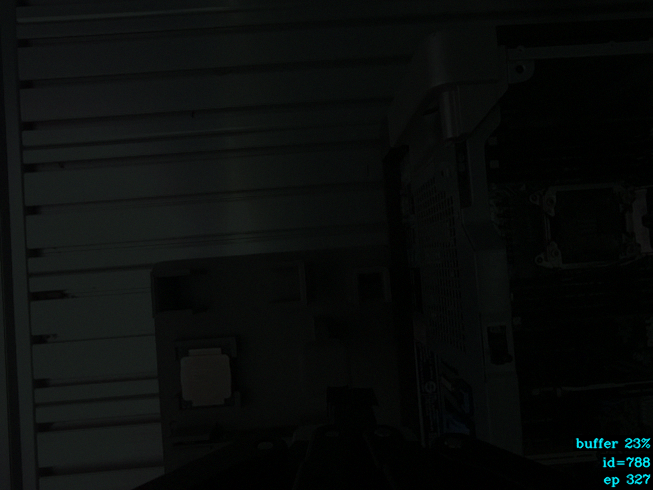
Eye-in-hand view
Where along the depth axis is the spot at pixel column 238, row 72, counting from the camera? about 38.0cm
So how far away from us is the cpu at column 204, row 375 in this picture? about 34.7cm
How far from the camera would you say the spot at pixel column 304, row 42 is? about 38.2cm
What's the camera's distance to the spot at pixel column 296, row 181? about 37.7cm
